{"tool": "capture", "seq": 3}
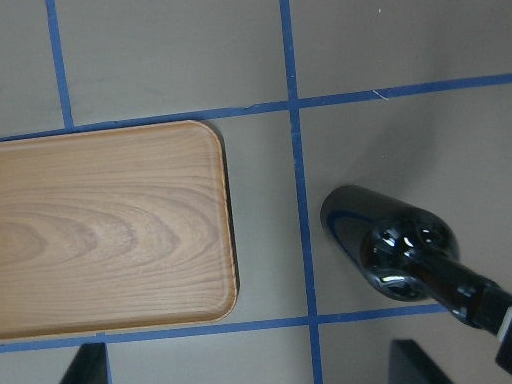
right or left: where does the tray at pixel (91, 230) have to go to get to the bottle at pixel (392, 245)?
right
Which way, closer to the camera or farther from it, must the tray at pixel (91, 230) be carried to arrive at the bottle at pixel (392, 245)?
closer
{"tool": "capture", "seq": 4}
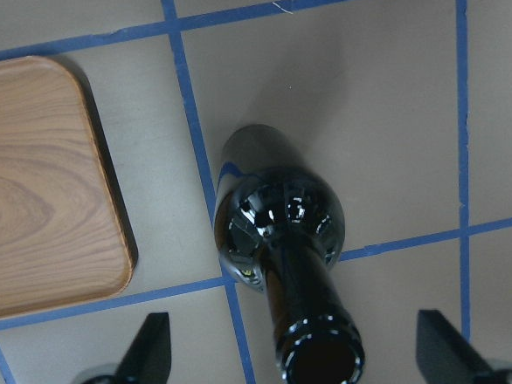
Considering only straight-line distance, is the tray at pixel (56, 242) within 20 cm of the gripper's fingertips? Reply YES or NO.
NO
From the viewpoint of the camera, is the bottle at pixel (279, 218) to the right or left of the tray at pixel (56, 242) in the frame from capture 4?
right
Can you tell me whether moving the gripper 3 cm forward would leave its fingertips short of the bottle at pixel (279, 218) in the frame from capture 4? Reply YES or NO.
YES
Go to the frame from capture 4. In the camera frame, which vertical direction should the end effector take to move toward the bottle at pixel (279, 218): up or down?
up
